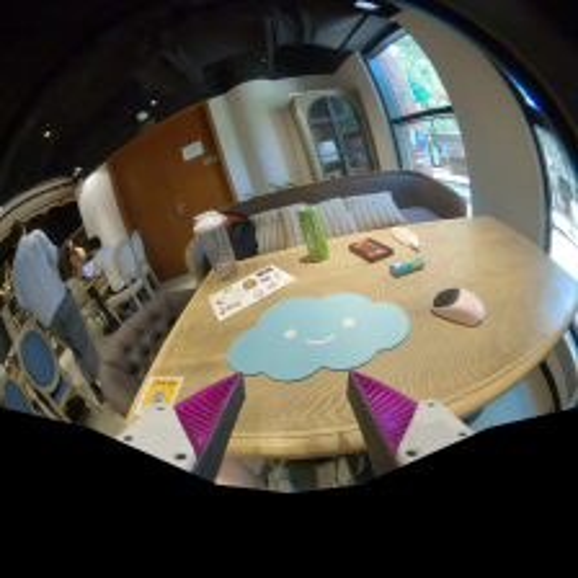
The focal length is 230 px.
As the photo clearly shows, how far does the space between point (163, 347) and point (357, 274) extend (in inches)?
19.31

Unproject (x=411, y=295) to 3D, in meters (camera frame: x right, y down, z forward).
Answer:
(0.235, 0.014, 0.390)

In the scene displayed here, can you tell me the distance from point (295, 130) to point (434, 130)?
180.2 cm

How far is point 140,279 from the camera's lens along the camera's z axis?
7.487ft

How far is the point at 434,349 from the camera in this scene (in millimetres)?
272

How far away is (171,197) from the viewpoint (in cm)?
275.4

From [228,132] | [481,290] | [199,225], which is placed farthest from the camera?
[228,132]

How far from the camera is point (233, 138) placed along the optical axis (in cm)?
246.1

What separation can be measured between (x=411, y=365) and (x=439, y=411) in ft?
0.710

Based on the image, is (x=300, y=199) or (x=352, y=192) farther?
(x=300, y=199)

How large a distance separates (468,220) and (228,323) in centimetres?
88.1

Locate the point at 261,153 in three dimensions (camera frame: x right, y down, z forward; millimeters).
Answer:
(-352, -1729, 2513)

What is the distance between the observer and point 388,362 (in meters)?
0.286

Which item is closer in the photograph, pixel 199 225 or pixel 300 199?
pixel 199 225

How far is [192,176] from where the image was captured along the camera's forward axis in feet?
8.802

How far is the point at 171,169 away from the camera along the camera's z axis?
2.577m

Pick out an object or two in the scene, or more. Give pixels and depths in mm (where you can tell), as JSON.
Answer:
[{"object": "person", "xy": [42, 274]}, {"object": "green bottle", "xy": [313, 233], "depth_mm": 581}, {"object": "blue cloud-shaped mat", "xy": [316, 331], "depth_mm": 385}, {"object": "wooden table", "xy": [491, 272]}, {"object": "mouse", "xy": [458, 305], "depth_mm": 288}]

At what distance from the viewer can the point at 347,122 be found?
2.161 metres
